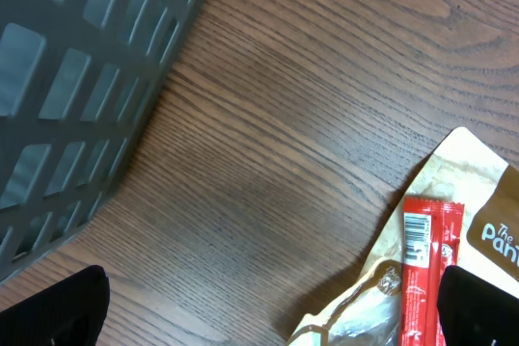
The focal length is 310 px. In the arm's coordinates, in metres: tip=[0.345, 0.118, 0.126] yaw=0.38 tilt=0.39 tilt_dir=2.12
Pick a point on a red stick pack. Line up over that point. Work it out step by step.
Red stick pack: pixel (433, 217)
Where the gripper would land: (279, 207)
Gap right in the image ≈ 0.096 m
Gap up in the image ≈ 0.001 m
Image right, in the arm's axes = (cos(yaw), sin(yaw)) = (cos(0.38), sin(0.38)) = (0.929, 0.371)
Image up, in the arm's axes = (-sin(yaw), cos(yaw)) = (-0.371, 0.929)
Move = gap right × image right + gap up × image up = 0.096 × (0.929, 0.371) + 0.001 × (-0.371, 0.929) = (0.089, 0.037) m
Goal = tip + move = (0.345, 0.118) + (0.089, 0.037) = (0.434, 0.155) m
Distance to move = √(0.089² + 0.037²) = 0.096 m
Already lined up (within 0.02 m)? 0.096 ≥ 0.02, so no
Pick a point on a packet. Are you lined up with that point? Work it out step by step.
Packet: pixel (516, 249)
Where the gripper would land: (279, 207)
Gap right in the image ≈ 0.151 m
Gap up in the image ≈ -0.018 m
Image right, in the arm's axes = (cos(yaw), sin(yaw)) = (cos(0.38), sin(0.38)) = (0.929, 0.371)
Image up, in the arm's axes = (-sin(yaw), cos(yaw)) = (-0.371, 0.929)
Move = gap right × image right + gap up × image up = 0.151 × (0.929, 0.371) + (-0.018) × (-0.371, 0.929) = (0.147, 0.039) m
Goal = tip + move = (0.345, 0.118) + (0.147, 0.039) = (0.492, 0.157) m
Distance to move = √(0.147² + 0.039²) = 0.152 m
Lined up (within 0.02 m)? 0.152 ≥ 0.02, so no
